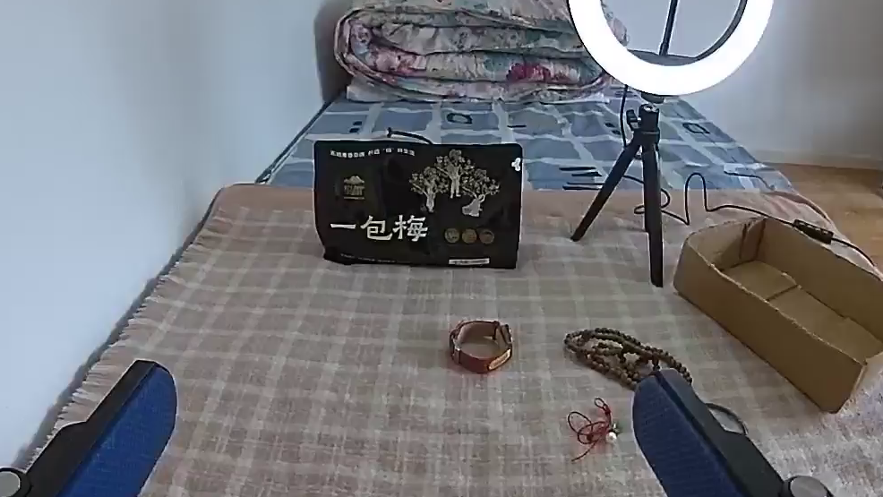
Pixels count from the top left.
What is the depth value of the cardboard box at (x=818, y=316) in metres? 0.481 m.
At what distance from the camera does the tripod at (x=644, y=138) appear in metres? 0.590 m.
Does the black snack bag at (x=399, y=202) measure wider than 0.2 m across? Nope.
